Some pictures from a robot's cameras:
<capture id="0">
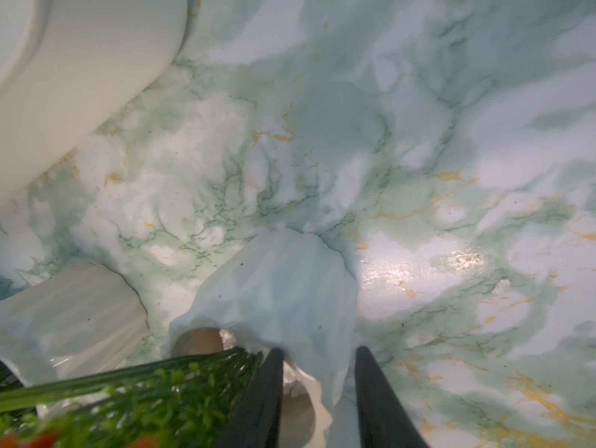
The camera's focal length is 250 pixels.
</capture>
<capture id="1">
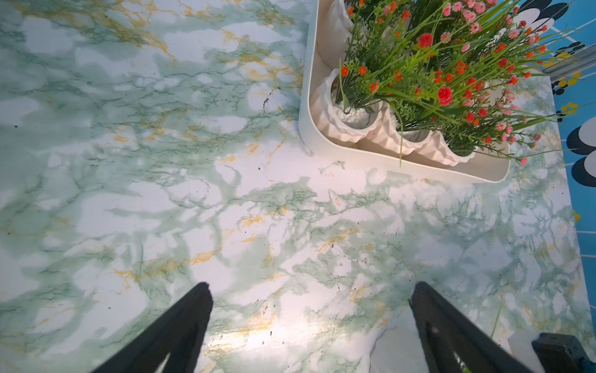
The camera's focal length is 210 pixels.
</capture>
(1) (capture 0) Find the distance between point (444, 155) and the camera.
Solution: about 0.127 metres
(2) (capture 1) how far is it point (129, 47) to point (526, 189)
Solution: about 0.794 metres
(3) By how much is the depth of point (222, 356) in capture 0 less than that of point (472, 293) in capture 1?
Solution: 0.273 metres
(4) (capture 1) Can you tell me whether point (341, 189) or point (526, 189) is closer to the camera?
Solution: point (341, 189)
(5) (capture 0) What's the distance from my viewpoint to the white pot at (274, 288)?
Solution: about 0.114 metres
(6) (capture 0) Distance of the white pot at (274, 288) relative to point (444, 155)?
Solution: about 0.108 metres
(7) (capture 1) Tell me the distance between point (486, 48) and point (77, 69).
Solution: about 0.489 metres
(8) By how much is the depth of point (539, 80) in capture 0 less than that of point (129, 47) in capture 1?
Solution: 0.154 metres
